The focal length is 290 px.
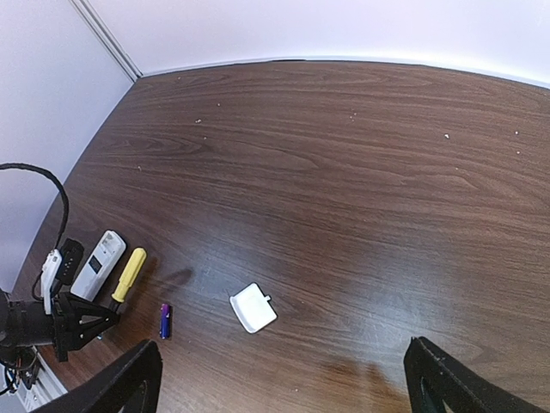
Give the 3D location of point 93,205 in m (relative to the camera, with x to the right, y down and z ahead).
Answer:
(-0.366, 0.001, 0.496)

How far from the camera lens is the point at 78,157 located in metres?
0.661

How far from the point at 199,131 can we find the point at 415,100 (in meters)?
0.362

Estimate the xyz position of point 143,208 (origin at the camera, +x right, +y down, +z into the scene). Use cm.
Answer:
(-22.0, 0.7, 44.1)

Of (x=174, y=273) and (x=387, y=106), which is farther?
(x=387, y=106)

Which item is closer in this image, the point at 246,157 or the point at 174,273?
the point at 174,273

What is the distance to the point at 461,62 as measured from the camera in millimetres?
394

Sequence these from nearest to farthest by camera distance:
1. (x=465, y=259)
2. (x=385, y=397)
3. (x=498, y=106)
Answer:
(x=385, y=397)
(x=465, y=259)
(x=498, y=106)

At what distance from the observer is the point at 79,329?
28.6 cm

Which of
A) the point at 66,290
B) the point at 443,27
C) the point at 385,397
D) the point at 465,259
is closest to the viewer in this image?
the point at 385,397

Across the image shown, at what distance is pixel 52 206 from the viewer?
1.829 feet

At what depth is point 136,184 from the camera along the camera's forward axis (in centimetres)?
47.8

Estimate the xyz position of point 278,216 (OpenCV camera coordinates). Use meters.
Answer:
(-0.001, 0.014, 0.359)

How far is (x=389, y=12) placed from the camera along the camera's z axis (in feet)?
1.266

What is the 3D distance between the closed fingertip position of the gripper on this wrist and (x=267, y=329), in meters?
0.216

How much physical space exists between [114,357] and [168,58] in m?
0.685

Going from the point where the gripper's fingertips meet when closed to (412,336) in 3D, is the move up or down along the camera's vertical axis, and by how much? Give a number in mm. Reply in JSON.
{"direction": "down", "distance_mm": 75}

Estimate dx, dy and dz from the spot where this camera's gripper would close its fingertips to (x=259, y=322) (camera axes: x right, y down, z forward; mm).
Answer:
(-22, 71, 204)

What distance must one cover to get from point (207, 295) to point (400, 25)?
50.7cm

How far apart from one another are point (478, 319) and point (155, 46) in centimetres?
84.6

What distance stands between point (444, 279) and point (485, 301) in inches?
2.05

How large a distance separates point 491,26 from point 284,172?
415 millimetres

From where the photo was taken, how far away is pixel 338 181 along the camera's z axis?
1.173 feet

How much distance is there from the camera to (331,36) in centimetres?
47.2

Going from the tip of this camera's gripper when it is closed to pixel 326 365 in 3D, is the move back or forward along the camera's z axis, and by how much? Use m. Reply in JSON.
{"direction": "forward", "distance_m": 0.165}

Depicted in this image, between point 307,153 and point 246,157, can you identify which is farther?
point 246,157

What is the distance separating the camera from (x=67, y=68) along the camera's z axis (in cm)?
56.9
